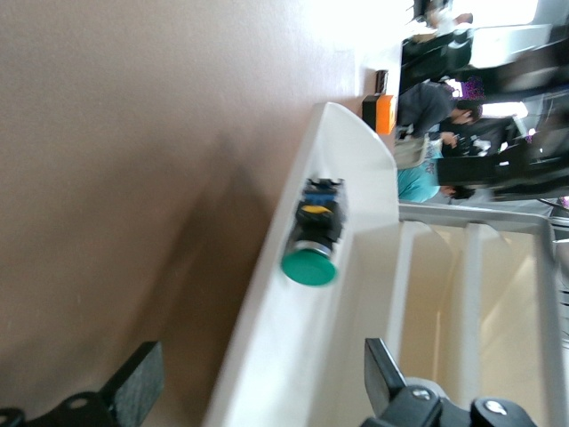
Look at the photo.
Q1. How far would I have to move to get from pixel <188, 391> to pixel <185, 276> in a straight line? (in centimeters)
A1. About 10.5 cm.

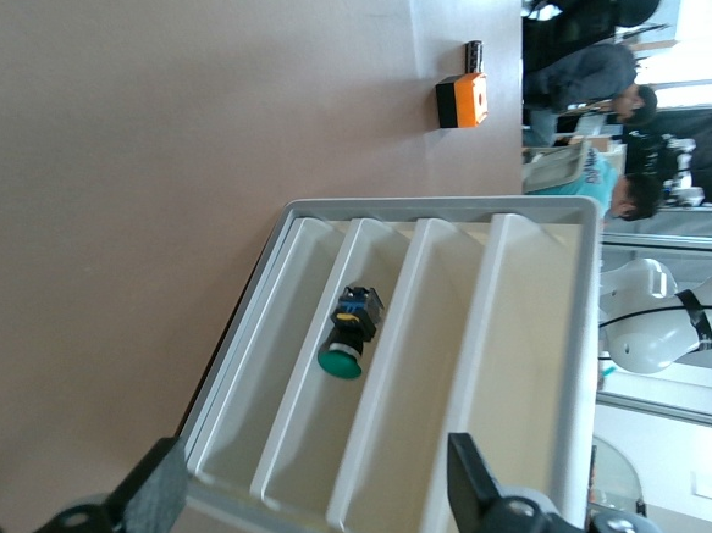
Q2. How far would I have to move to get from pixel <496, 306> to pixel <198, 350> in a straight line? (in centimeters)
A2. About 25.1 cm.

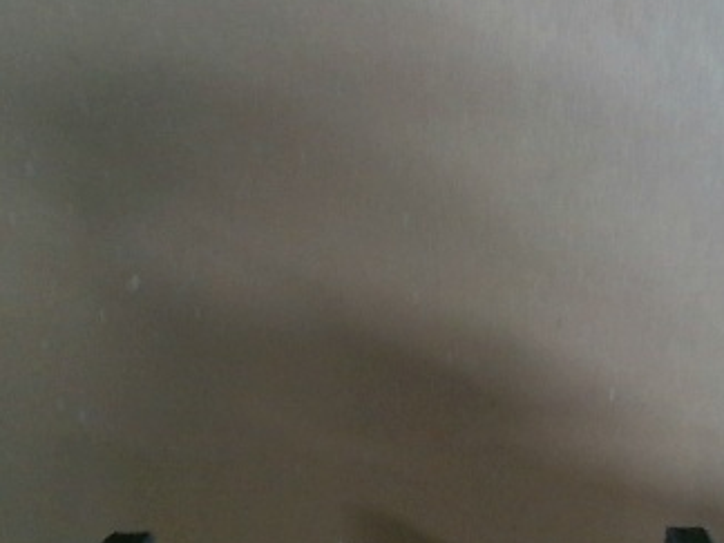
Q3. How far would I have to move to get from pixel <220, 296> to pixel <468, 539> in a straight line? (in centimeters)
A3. About 8.2 cm.

